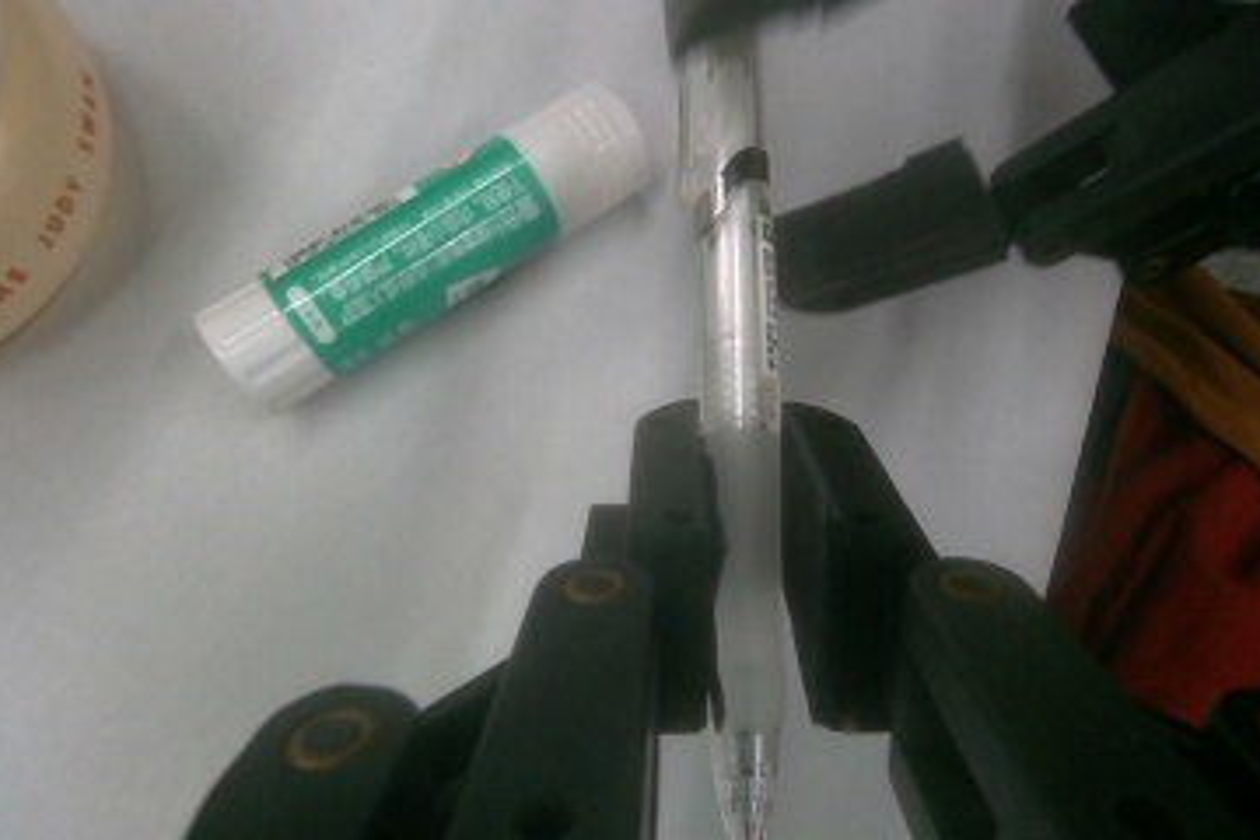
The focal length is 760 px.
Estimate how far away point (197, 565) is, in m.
0.155
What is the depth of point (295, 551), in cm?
15.9
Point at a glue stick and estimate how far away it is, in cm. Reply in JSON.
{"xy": [425, 250], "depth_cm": 15.1}
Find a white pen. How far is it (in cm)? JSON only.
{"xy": [722, 166], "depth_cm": 9.4}
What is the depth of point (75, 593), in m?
0.151
